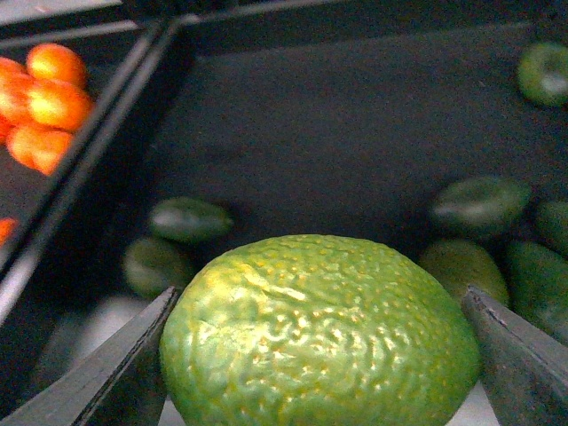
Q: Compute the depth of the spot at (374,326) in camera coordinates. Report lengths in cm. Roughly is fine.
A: 7
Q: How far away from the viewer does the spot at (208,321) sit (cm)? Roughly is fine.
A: 7
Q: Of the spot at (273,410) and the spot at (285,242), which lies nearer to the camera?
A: spot at (273,410)
